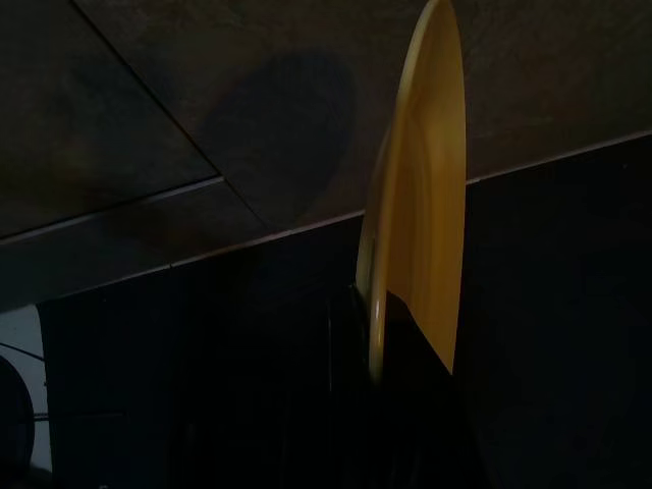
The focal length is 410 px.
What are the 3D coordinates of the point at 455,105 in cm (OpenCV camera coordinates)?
(6.2, -6.4, 19.2)

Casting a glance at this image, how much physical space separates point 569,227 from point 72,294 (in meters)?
0.902

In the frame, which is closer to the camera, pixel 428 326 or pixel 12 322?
pixel 428 326

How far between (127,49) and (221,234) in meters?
0.392

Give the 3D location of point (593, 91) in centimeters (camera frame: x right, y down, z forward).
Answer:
(30.4, -17.0, 45.9)

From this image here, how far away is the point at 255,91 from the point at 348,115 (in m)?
0.100

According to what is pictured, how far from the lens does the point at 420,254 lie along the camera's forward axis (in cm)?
20.3

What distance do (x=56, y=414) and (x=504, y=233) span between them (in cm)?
85.9

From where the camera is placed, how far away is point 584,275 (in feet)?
2.286

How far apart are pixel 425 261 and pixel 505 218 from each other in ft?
1.922

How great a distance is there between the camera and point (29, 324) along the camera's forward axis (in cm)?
76.0

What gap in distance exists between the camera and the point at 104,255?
0.562 metres

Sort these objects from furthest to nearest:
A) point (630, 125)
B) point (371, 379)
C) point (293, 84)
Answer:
point (630, 125) > point (293, 84) > point (371, 379)

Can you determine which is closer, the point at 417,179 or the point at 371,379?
the point at 371,379

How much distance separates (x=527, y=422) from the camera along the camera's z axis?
653mm

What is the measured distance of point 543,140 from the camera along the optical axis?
588 millimetres

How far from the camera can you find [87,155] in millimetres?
318

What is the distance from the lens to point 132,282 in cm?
75.3

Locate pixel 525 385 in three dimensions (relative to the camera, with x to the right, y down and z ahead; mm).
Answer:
(327, 236, 664)

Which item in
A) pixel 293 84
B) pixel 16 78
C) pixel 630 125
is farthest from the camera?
pixel 630 125

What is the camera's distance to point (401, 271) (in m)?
0.184

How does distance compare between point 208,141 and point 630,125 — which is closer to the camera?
point 208,141

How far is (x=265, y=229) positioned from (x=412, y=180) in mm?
479
